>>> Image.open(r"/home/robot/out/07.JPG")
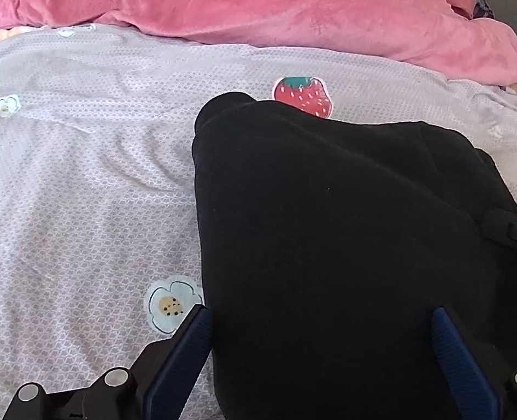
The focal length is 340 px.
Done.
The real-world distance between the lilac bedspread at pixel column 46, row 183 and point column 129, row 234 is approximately 8.4 cm.
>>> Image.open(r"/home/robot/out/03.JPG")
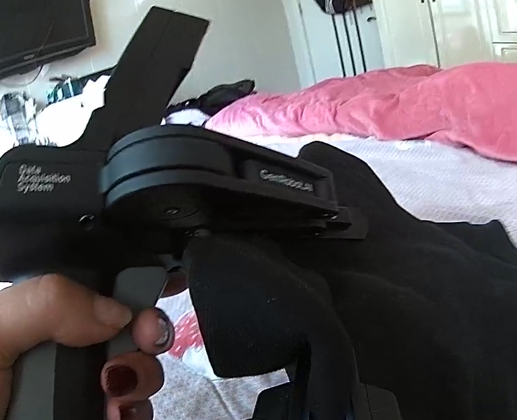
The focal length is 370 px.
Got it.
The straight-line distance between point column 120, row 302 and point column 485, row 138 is 51.8 cm.
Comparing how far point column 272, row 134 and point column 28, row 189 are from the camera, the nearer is point column 28, row 189.
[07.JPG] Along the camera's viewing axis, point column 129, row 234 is 19.7 cm out.
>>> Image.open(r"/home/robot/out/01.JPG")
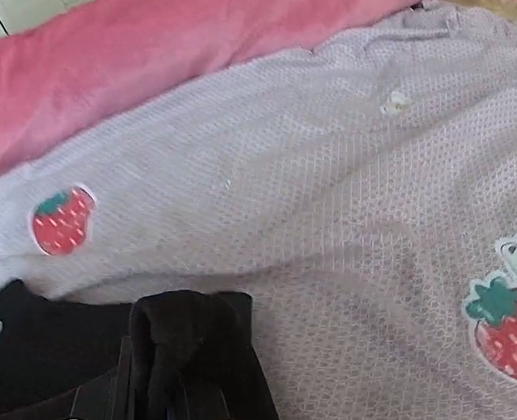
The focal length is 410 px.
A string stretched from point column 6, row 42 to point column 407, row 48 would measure 45.9 cm.
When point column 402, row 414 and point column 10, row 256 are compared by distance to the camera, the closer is point column 402, row 414.
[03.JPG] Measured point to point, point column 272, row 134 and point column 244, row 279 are 81.0 cm apart.
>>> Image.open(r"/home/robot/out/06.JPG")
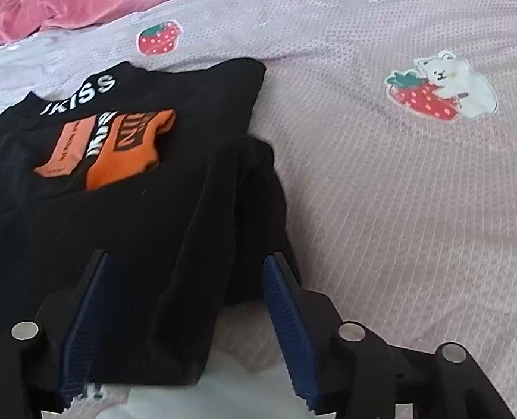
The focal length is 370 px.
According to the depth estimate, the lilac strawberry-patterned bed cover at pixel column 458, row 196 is 18.8 cm from the camera.
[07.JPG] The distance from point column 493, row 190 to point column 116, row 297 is 23.6 cm.
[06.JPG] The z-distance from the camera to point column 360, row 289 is 15.9 cm.
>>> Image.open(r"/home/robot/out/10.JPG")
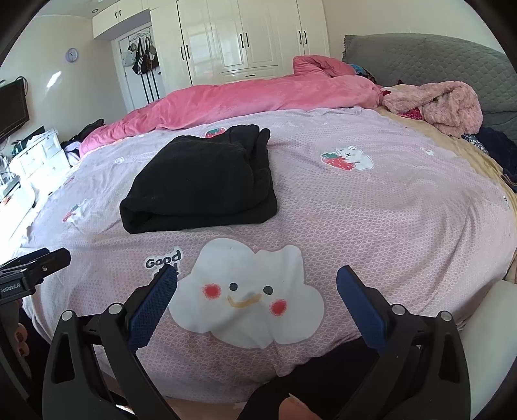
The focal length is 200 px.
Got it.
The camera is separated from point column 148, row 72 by 234.3 cm.
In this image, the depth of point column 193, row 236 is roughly 20.3 cm.
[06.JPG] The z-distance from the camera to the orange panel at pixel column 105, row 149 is 26.0 cm.
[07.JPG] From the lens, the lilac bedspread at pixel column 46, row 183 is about 21.0 cm away.
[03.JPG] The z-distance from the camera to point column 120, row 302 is 12.0 cm.
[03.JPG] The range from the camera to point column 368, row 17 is 288.2 cm.
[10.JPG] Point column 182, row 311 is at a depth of 14.7 cm.
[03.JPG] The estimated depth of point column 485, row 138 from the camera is 45.5 cm.
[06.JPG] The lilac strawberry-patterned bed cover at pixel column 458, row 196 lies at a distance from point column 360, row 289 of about 8.6 cm.
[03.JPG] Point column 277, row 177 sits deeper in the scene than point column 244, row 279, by 2.4 cm.
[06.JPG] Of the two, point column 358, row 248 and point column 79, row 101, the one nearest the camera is point column 358, row 248.
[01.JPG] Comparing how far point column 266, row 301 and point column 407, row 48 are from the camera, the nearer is point column 266, row 301.
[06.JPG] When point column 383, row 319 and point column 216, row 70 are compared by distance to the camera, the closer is point column 383, row 319.
